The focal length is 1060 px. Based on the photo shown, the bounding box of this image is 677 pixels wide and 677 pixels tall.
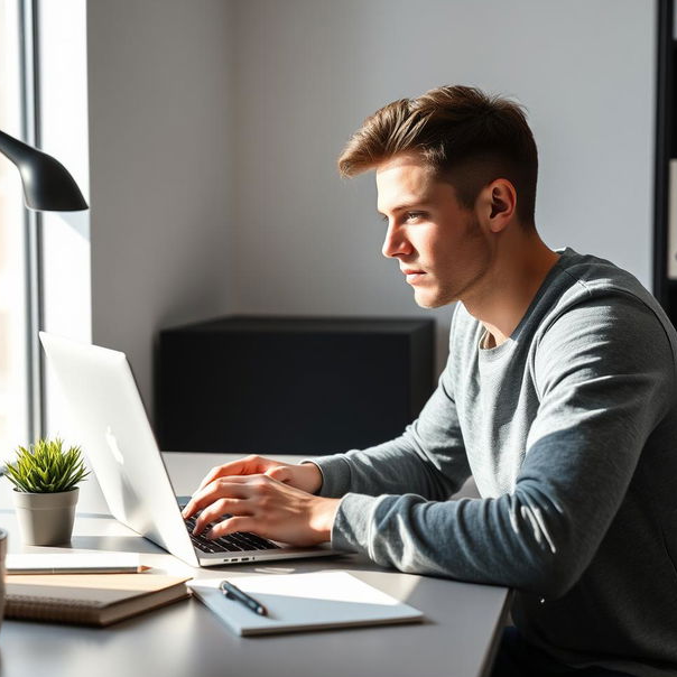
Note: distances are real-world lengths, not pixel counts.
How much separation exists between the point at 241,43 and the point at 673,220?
1304 mm

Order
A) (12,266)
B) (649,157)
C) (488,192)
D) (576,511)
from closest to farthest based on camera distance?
(576,511) < (488,192) < (12,266) < (649,157)

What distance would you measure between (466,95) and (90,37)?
1.07 m

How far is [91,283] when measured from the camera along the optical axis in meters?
2.17

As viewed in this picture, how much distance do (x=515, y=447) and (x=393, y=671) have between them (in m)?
0.49

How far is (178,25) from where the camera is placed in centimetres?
263

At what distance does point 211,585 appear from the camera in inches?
43.3

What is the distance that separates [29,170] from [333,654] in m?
0.80

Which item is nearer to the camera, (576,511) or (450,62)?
(576,511)

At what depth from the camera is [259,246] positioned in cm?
310

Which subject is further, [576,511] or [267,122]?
[267,122]

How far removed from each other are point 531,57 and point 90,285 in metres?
1.44

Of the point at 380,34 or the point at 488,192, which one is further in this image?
the point at 380,34

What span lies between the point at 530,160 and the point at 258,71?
5.88ft

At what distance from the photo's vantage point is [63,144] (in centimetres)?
217

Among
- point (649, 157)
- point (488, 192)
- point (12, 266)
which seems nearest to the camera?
point (488, 192)

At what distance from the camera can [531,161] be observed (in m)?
1.41

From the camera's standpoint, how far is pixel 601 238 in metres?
2.92

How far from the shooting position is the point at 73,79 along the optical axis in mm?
2157

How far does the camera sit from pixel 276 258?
309 centimetres

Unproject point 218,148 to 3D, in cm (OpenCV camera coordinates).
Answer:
(-34, -53, 294)

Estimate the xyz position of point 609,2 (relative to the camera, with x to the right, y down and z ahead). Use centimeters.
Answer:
(73, -91, 286)

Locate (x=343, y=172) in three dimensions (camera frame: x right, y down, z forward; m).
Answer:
(0.01, -0.23, 1.46)
